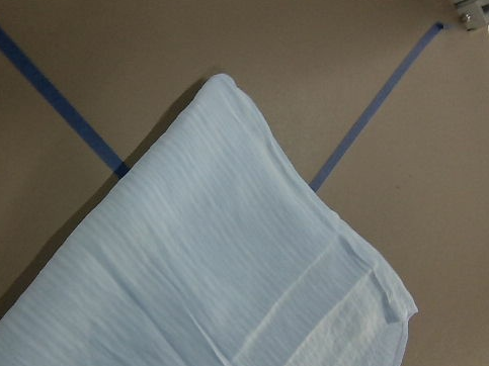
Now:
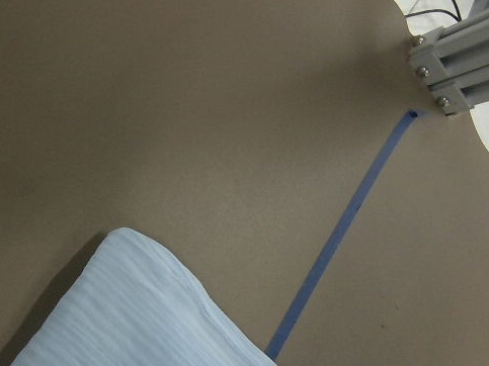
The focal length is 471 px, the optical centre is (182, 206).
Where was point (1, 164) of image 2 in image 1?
[148, 15]
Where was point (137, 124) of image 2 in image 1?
[235, 2]
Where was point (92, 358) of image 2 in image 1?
[198, 155]
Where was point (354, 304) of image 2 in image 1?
[377, 163]
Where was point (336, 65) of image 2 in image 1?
out of view
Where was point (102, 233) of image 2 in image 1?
[208, 74]
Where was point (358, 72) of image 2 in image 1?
out of view
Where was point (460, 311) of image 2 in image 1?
[459, 188]
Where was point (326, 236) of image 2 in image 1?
[361, 108]
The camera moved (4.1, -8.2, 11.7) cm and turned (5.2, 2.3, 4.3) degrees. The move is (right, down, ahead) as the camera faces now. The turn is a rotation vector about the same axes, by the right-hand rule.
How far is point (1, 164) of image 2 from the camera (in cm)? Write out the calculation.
In image 1: (148, 15)
Lens distortion: small
With the camera's turn undone = (148, 15) rotated by (-5.2, -2.3, -4.3) degrees = (118, 66)
Parallax in x = 118 - 1 = 117 px
Pixels from centre = 118 - 182 = -64 px
Depth = (focal length × move right - pixels from centre × move ahead) / parallax = (471 × 4.1 - (-64) × 11.7) / 117 = (1931.1 - (-748.8)) / 117 = 2679.9 / 117 = 22.9 cm
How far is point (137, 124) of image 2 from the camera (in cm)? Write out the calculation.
In image 1: (235, 2)
Lens distortion: small
With the camera's turn undone = (235, 2) rotated by (-5.2, -2.3, -4.3) degrees = (201, 49)
Parallax in y = 49 - 124 = -75 px
Pixels from centre = 49 - 206 = -157 px
Depth = (focal length × move down - pixels from centre × move ahead) / parallax = (471 × (-8.2) - (-157) × 11.7) / (-75) = (-3862.2 - (-1836.9)) / (-75) = -2025.3 / (-75) = 27.0 cm
